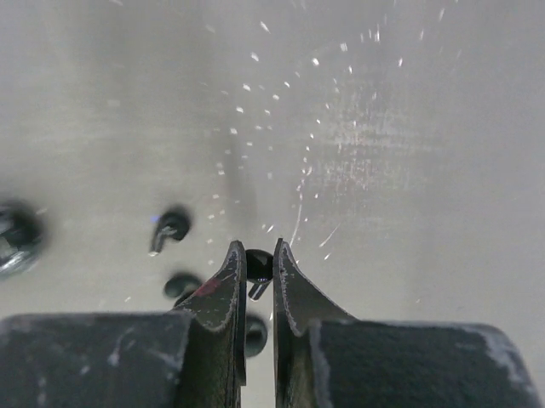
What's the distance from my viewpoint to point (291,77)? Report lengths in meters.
The depth is 0.174 meters.
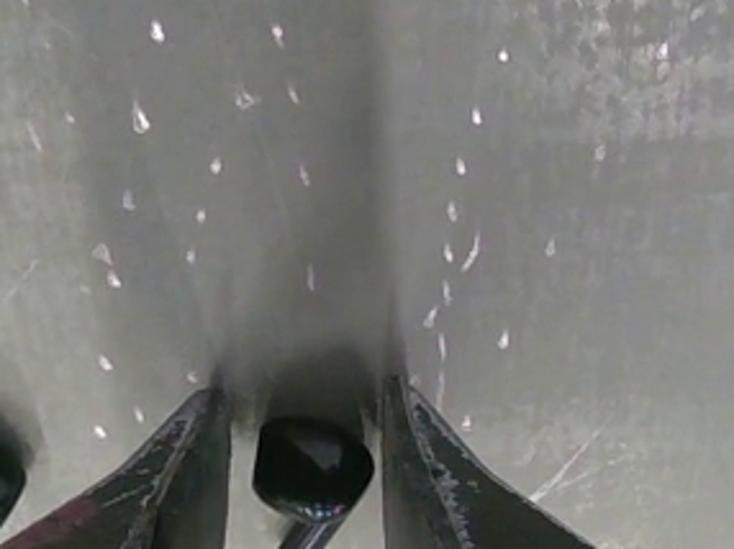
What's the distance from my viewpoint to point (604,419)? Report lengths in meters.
The depth is 0.154 meters.
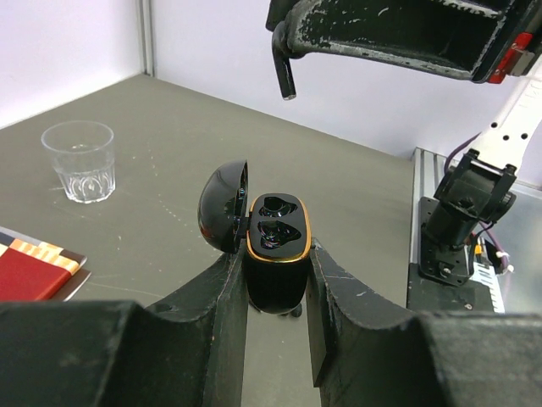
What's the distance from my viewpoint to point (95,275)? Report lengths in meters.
The depth is 0.379 meters.
